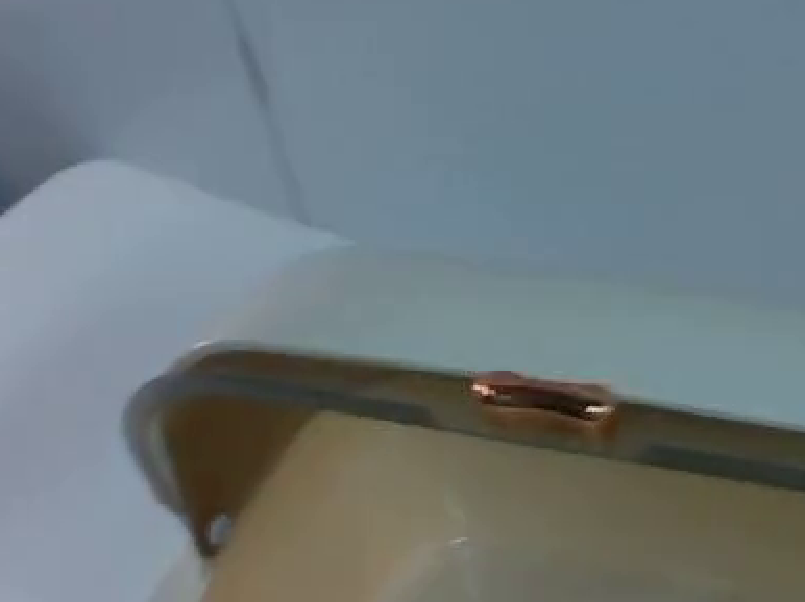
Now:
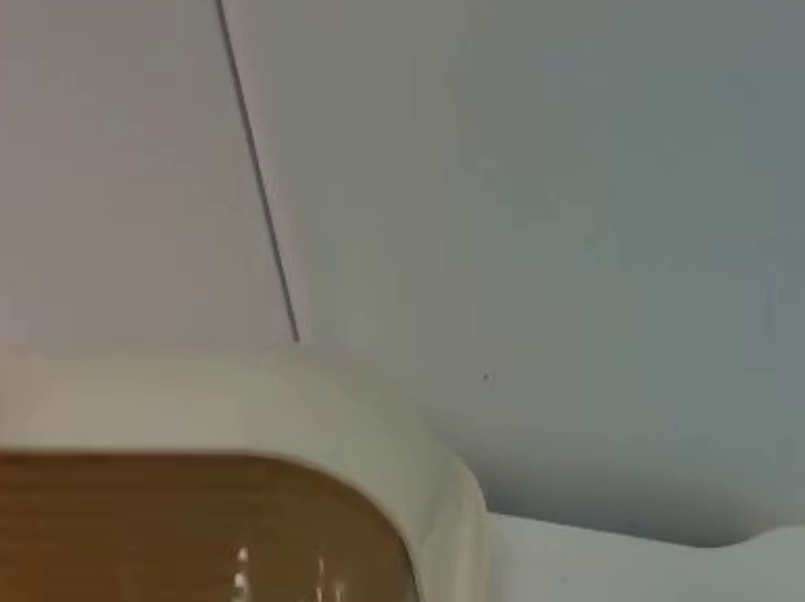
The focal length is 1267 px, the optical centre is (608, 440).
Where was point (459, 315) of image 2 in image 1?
out of view
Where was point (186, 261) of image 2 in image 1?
[762, 195]
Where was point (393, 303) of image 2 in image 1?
out of view
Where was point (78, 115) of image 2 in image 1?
[693, 28]
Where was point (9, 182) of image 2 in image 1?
[603, 92]
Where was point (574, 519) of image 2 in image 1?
out of view
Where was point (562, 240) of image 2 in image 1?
out of view
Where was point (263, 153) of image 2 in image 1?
out of view
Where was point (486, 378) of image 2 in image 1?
out of view
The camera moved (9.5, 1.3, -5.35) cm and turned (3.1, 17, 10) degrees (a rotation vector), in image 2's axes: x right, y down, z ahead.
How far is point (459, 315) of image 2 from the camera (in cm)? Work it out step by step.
In image 1: out of view, so can't triangulate
Depth ≈ 67.7 cm
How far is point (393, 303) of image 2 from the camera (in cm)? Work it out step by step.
In image 1: out of view, so can't triangulate
Depth ≈ 68.0 cm
